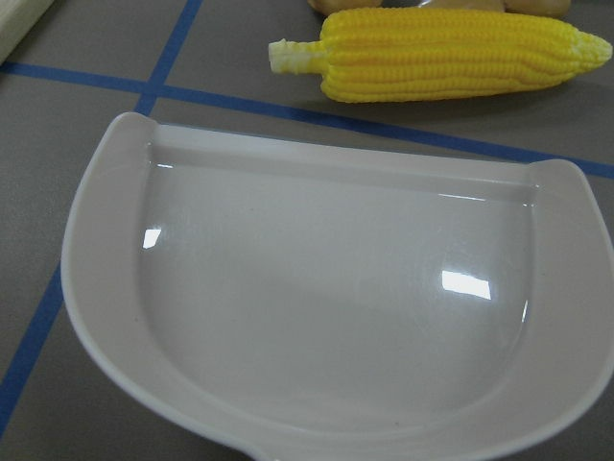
* **depth to the spot at x=507, y=373:** 7.8 inches.
* **the spot at x=200, y=149 distance from lens:** 9.7 inches.
* **measured depth of the spot at x=223, y=279:** 8.5 inches.
